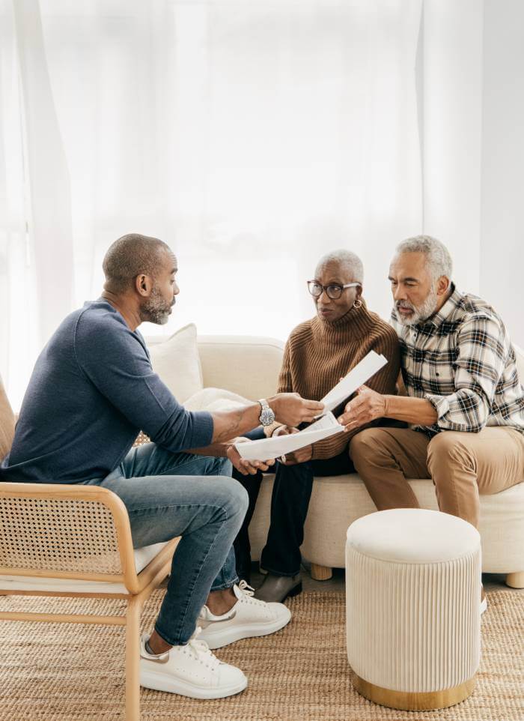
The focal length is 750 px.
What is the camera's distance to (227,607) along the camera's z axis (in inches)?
87.4

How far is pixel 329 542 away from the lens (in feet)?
8.29

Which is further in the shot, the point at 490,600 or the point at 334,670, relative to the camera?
the point at 490,600

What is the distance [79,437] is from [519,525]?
4.78 feet

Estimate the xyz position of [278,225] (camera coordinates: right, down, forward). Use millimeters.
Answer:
(83, -664, 3701)

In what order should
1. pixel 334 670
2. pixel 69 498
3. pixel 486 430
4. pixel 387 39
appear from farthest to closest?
pixel 387 39, pixel 486 430, pixel 334 670, pixel 69 498

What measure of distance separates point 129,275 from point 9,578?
803 mm

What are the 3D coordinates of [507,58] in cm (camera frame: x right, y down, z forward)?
(116, -142, 353)

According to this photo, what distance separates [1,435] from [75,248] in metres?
1.94

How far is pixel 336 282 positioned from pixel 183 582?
1.17m

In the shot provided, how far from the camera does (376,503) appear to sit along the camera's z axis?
2422 mm

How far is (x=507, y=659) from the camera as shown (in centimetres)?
206

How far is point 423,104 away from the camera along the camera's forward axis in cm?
353

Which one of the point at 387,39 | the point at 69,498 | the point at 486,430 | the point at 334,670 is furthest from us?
the point at 387,39

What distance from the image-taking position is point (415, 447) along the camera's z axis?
246cm

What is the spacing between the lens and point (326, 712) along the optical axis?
184 centimetres

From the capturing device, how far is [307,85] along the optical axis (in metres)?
3.58

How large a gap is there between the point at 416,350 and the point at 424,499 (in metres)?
0.50

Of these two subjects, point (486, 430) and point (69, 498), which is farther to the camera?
point (486, 430)

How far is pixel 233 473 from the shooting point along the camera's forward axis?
2.53 metres

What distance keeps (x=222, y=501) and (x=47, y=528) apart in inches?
16.2

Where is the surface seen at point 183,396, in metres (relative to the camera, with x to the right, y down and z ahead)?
(-0.30, 0.13, 2.85)

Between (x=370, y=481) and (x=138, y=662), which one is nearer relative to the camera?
(x=138, y=662)
